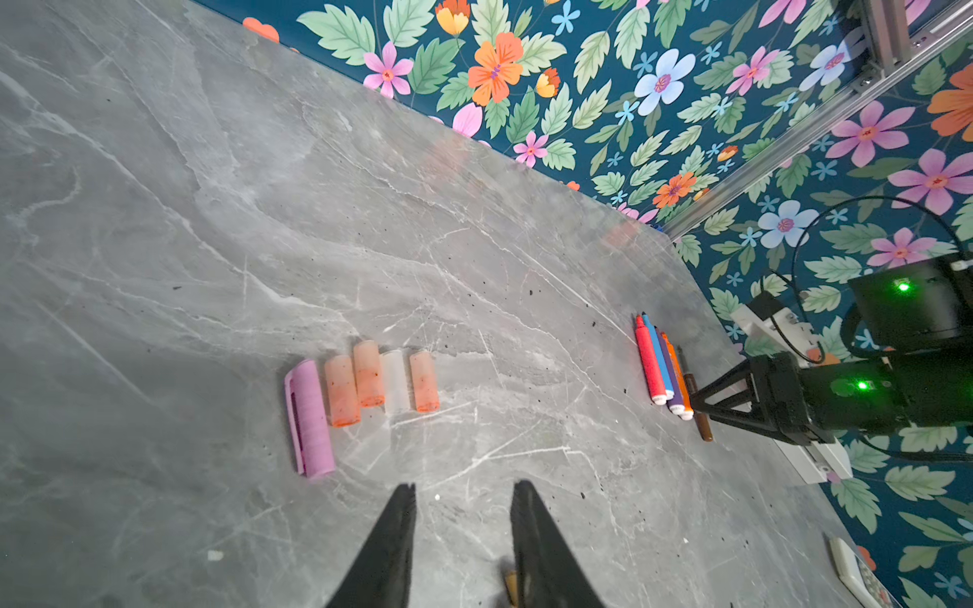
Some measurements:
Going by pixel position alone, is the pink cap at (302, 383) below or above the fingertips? Above
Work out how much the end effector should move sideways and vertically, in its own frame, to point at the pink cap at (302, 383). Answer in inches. Left: 3.4 in, down: 1.1 in
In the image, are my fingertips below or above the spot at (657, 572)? Above
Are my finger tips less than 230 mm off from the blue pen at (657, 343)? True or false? False
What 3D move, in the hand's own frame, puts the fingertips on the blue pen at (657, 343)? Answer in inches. Right: 9.9 in, down: 5.8 in, forward: 12.1 in
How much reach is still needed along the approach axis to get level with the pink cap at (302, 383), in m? Roughly 0.087 m
